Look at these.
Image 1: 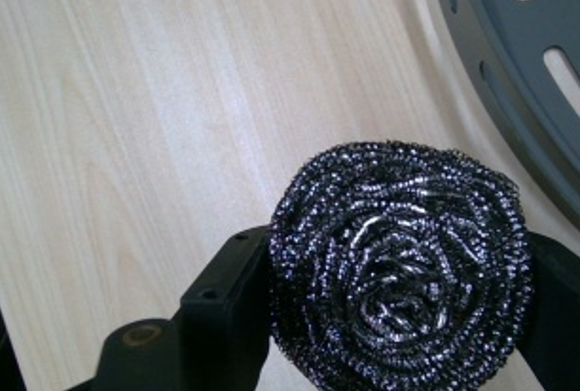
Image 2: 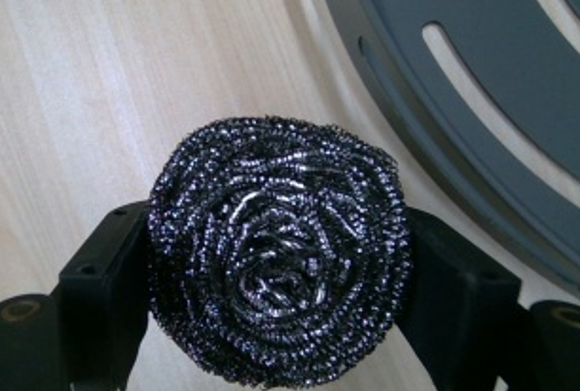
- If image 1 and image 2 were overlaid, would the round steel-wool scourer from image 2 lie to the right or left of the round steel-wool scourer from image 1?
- Left
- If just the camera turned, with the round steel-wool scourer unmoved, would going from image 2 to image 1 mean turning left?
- Yes
